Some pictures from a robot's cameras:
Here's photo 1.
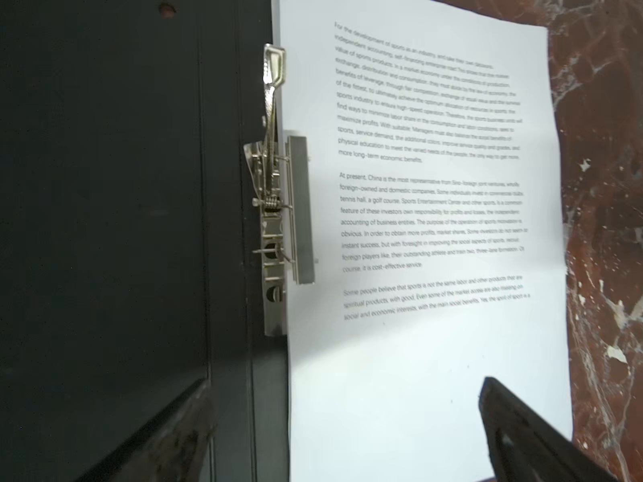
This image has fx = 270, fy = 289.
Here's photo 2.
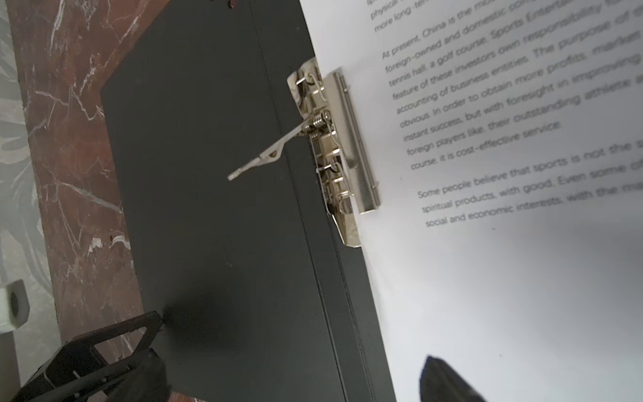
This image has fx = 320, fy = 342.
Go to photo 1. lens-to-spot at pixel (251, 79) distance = 15.7 centimetres
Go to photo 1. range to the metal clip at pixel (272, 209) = 15.3 centimetres
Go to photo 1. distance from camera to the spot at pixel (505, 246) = 18.8 centimetres
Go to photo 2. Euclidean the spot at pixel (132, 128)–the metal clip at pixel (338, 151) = 23.3 centimetres
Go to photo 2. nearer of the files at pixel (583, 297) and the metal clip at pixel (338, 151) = the files
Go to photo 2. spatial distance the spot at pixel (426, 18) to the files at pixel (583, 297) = 12.4 centimetres
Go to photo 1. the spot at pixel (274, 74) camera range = 15.3 centimetres
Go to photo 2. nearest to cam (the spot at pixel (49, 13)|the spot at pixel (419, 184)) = the spot at pixel (419, 184)
